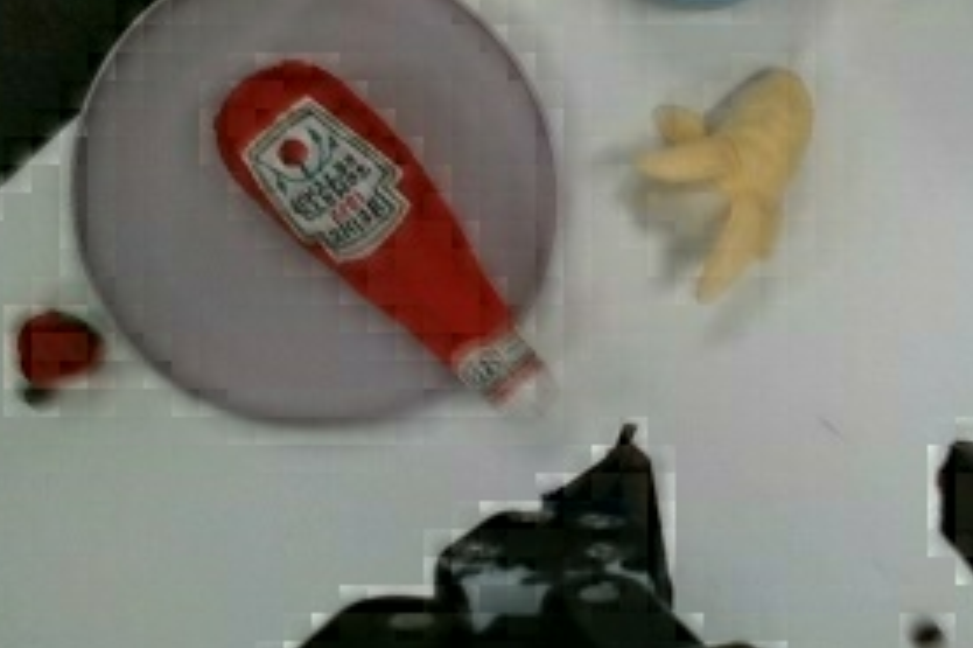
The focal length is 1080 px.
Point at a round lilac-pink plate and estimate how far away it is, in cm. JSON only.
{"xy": [166, 306], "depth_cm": 54.8}
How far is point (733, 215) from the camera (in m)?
0.54
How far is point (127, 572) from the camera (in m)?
0.56
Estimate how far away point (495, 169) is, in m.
0.55
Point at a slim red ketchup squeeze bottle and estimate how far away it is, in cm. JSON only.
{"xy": [369, 225], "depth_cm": 51.4}
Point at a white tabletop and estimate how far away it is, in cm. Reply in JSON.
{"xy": [887, 324], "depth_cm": 55.8}
